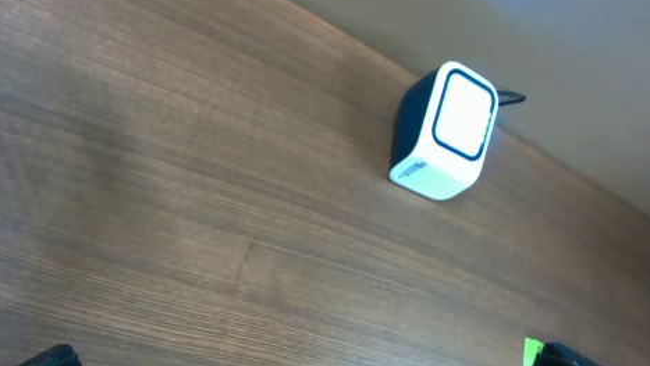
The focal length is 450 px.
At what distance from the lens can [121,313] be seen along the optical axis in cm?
31.7

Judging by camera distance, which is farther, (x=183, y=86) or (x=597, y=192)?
(x=597, y=192)

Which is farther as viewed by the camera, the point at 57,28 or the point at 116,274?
the point at 57,28

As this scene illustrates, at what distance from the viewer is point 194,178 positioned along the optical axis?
1.254ft

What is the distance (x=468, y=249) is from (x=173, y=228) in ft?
1.113

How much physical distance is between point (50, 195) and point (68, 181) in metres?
0.016

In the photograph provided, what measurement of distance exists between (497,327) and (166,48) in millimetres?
458

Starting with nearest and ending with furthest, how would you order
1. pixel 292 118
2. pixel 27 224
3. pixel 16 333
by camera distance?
1. pixel 16 333
2. pixel 27 224
3. pixel 292 118

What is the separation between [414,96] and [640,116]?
1.043 ft

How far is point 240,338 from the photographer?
35.6 centimetres

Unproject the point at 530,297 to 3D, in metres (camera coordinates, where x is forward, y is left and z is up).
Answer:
(0.562, -0.256, -0.143)

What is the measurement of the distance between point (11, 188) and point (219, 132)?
0.168 metres

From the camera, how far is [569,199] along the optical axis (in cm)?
68.0

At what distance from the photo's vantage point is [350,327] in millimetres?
412

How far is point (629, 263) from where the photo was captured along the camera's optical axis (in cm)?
71.3

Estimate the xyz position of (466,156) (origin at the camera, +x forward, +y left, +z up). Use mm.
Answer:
(479, -148, 27)

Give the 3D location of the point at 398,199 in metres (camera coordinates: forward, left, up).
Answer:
(0.499, -0.080, -0.019)

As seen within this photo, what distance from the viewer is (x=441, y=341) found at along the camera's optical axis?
0.465 m

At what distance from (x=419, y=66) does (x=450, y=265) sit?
250 mm

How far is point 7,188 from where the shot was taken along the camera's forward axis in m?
0.306

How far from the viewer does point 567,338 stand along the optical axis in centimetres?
57.2

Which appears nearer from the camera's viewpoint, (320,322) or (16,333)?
(16,333)

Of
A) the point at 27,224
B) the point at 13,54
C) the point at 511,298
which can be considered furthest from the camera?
the point at 511,298
